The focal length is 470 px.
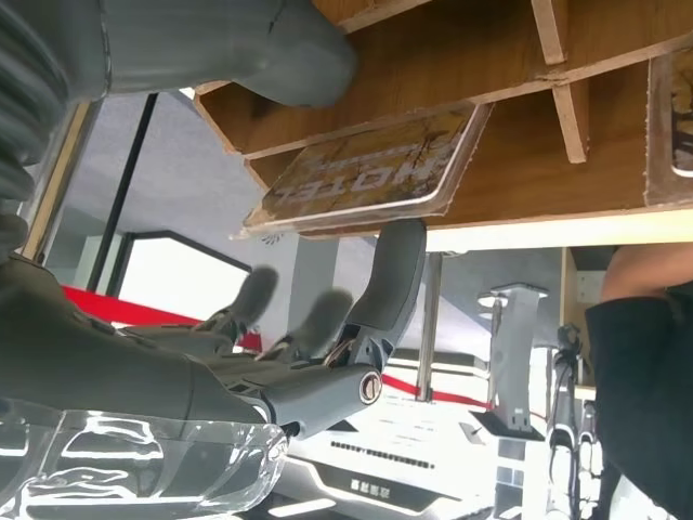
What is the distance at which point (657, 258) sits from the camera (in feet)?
2.384

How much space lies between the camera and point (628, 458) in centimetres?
70.6

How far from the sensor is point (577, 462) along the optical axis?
1.479 meters

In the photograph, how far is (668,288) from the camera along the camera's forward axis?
29.66 inches

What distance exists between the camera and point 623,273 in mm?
775

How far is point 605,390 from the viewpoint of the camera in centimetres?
75.3
